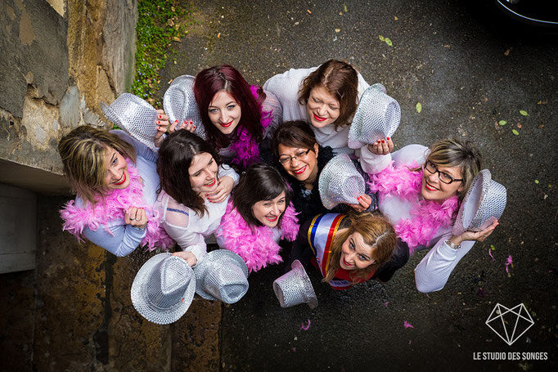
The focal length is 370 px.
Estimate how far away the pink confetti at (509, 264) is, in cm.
333.0
